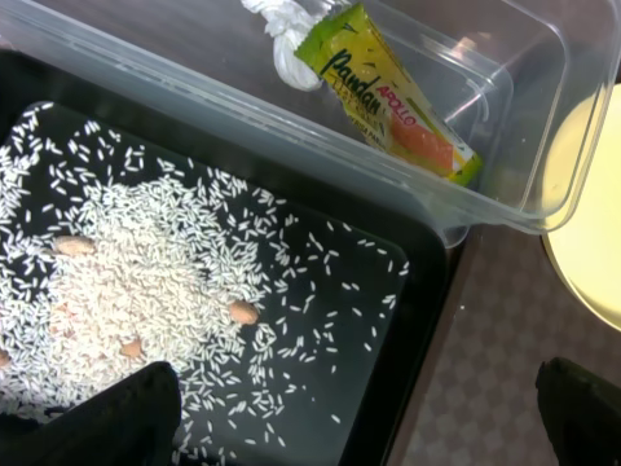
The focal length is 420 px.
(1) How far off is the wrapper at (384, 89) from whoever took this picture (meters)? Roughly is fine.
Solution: 0.25
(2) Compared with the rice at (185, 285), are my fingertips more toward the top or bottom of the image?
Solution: bottom
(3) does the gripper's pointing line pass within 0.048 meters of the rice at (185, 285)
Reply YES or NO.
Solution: NO
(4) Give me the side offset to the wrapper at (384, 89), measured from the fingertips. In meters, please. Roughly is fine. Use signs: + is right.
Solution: +0.02
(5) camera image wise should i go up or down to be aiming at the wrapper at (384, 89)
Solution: up
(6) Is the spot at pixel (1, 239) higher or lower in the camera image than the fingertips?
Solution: higher
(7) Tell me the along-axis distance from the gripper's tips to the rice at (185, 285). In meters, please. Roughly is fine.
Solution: 0.14
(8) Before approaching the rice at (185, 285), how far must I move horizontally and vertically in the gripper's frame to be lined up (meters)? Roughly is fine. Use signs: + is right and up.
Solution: [-0.10, -0.06]
